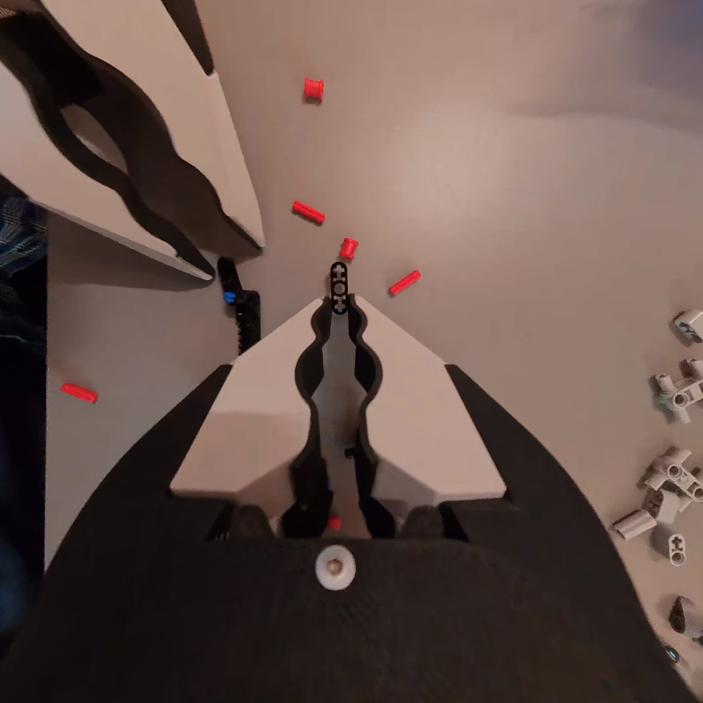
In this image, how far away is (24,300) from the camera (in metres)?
0.205

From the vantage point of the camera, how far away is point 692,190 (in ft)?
0.526

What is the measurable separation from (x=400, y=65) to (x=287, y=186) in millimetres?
75

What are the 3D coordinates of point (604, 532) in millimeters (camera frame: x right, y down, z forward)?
(43, 30, 61)

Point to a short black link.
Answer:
(339,294)

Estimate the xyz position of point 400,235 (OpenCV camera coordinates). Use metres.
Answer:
(0.022, -0.055, 0.158)

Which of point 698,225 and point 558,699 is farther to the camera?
point 698,225

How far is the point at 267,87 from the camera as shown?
0.147m

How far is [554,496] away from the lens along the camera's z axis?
0.217 feet

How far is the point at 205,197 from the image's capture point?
0.151 meters

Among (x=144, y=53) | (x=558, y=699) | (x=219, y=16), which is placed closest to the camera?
(x=558, y=699)

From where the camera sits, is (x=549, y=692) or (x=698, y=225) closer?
(x=549, y=692)

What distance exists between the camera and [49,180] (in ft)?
0.324

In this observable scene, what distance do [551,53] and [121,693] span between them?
0.778ft

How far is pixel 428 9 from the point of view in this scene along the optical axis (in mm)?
146

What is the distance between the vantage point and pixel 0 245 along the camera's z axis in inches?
8.23

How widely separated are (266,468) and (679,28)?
0.823 feet

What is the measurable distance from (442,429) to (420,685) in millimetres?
43
